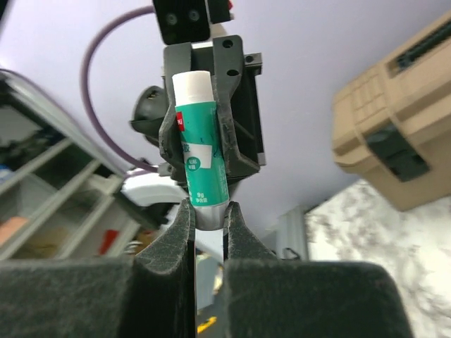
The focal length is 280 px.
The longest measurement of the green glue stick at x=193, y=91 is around 7.2 centimetres.
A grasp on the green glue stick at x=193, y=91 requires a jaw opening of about 1.7 centimetres.
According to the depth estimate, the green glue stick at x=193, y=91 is 12.0 centimetres from the camera.
